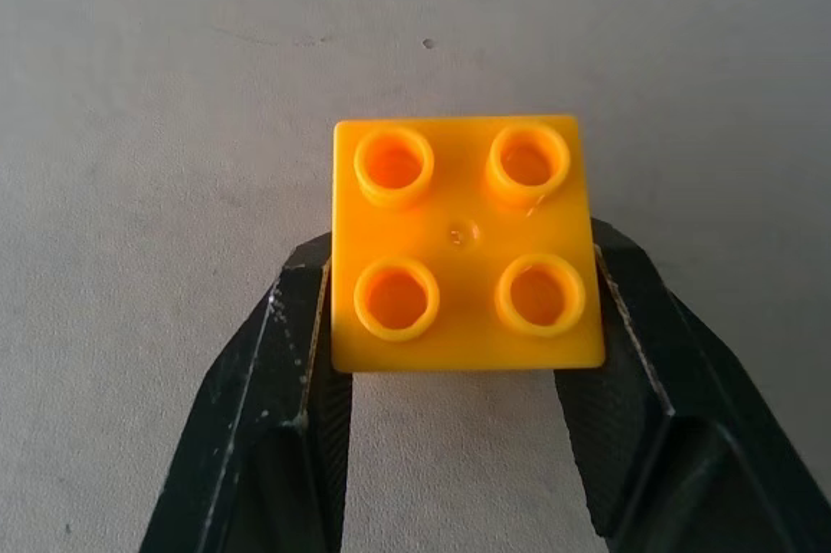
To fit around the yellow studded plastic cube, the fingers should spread 34 millimetres.
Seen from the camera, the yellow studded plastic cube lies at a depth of 73 millimetres.
